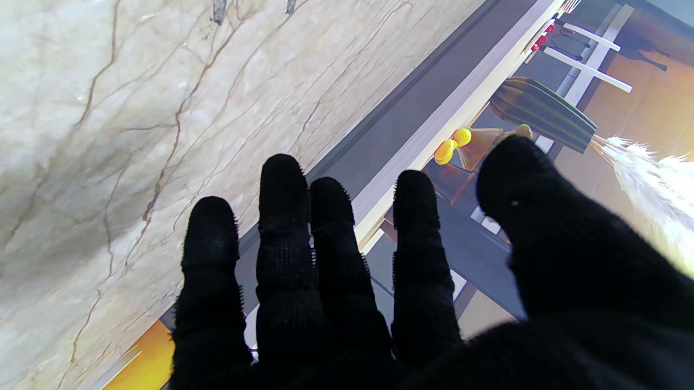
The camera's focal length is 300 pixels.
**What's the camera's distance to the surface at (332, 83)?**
0.322 metres

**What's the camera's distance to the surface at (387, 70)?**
0.457 metres

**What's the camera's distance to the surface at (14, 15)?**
0.090 metres

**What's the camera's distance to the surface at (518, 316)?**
0.385 metres

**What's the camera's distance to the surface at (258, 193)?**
0.366 metres

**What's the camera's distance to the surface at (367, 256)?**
0.425 metres

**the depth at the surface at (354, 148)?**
0.501 metres

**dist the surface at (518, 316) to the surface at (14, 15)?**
0.491 metres

